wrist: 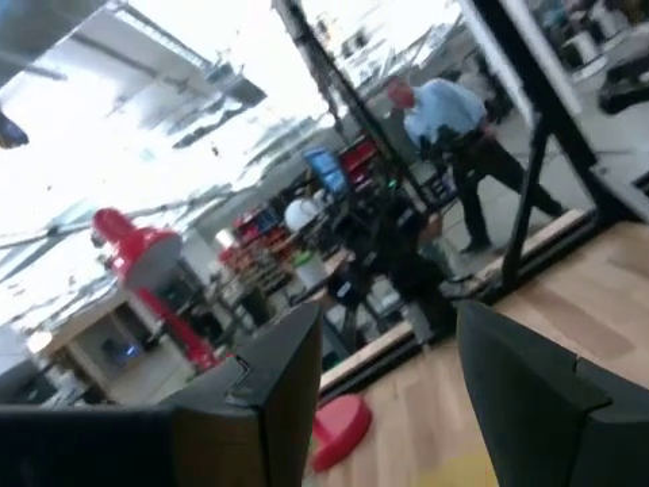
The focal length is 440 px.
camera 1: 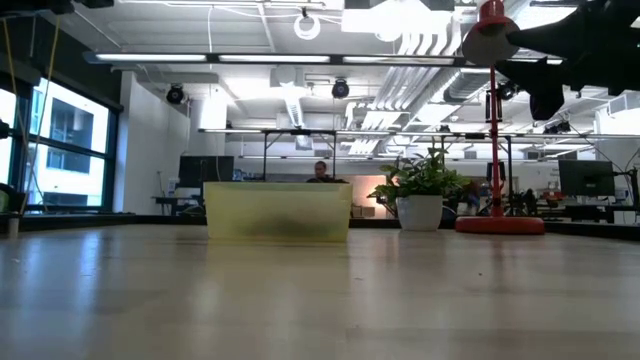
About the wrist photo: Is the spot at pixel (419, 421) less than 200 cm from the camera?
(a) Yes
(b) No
a
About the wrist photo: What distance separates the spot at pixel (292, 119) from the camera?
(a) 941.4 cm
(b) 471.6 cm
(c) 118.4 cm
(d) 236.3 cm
b
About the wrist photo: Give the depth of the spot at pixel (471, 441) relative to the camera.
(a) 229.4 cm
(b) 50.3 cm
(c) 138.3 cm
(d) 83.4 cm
b
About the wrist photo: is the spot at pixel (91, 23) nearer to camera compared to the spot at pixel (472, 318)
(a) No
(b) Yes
a
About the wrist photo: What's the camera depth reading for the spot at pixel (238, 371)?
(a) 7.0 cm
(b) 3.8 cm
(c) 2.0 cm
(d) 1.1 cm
a
